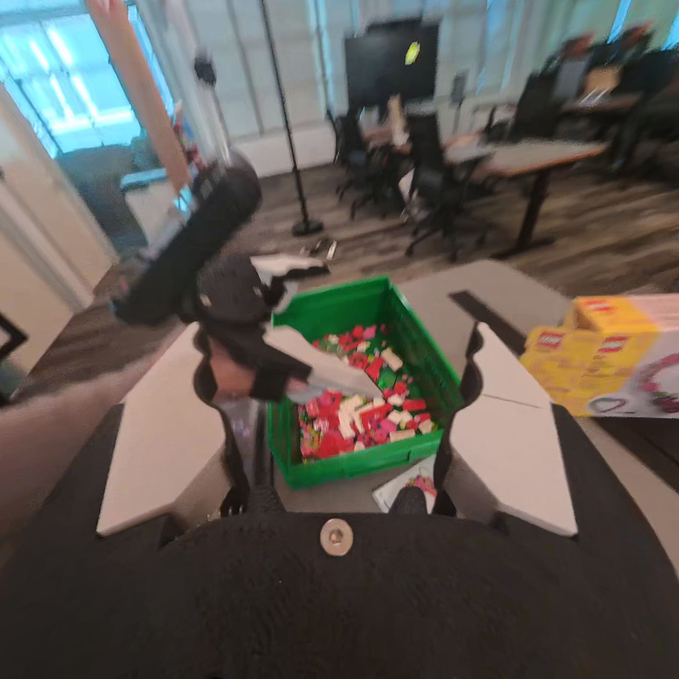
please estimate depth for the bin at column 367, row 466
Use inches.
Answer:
approx. 12.5 in
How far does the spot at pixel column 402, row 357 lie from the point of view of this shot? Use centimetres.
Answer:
approx. 47.8 cm
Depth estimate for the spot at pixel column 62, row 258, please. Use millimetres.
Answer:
approx. 2532 mm
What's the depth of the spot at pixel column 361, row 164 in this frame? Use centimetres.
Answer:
approx. 308.2 cm
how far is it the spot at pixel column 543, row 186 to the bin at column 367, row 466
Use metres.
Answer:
approx. 2.479 m
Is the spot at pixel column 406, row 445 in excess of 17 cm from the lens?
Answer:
yes
